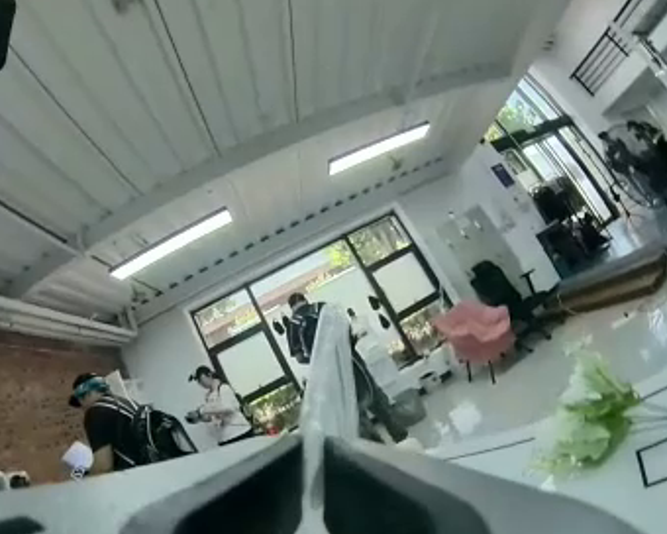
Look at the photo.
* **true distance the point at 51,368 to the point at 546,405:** 429 cm
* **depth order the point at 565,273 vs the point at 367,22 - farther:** The point at 565,273
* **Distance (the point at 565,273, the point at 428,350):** 224 cm
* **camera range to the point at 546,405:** 166 cm
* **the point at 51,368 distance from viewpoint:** 215 cm
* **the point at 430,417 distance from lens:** 266 cm
